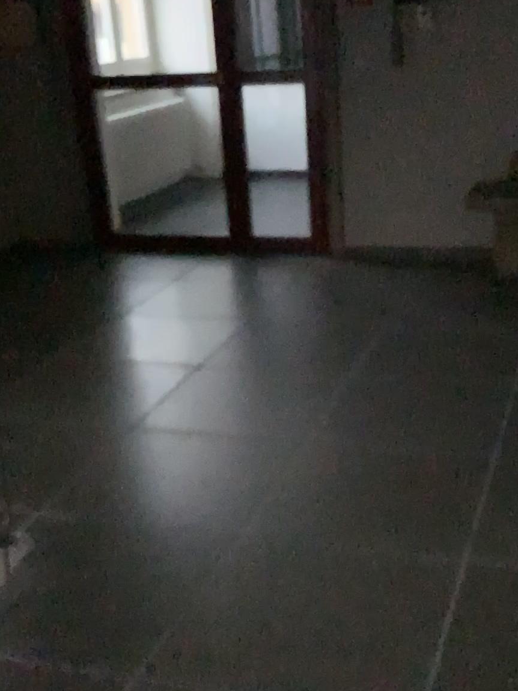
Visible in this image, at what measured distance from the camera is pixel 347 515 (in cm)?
294

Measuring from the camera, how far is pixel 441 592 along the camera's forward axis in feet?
8.24

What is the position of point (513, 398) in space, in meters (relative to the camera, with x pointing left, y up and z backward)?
(-0.98, -0.20, -3.69)

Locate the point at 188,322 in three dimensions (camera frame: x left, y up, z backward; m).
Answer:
(0.34, 0.11, -4.79)

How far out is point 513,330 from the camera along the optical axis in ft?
14.4

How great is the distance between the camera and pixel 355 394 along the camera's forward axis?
3822 millimetres

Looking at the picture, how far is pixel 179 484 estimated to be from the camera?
3212 millimetres

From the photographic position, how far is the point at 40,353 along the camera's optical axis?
4.57 m

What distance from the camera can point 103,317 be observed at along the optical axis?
4.99 m

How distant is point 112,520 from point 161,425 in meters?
0.70

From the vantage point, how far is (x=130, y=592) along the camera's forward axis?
2.64 metres

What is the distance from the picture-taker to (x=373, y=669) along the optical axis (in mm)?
2234

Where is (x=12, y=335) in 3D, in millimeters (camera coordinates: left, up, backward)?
(1218, 47, -4861)
